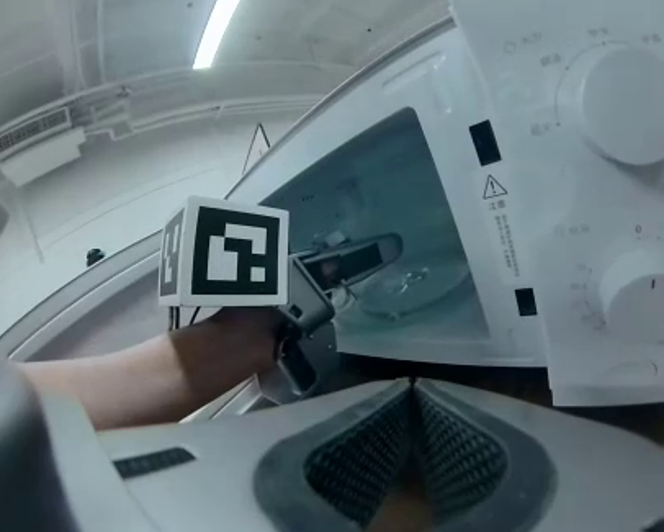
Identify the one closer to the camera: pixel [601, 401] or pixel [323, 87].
Pixel [601, 401]

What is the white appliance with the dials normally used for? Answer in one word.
Heating

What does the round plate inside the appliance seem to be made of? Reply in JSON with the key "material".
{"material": "glass"}

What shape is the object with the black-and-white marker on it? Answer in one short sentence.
It is shaped like a cube.

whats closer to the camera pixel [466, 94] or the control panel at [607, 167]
The control panel at [607, 167]

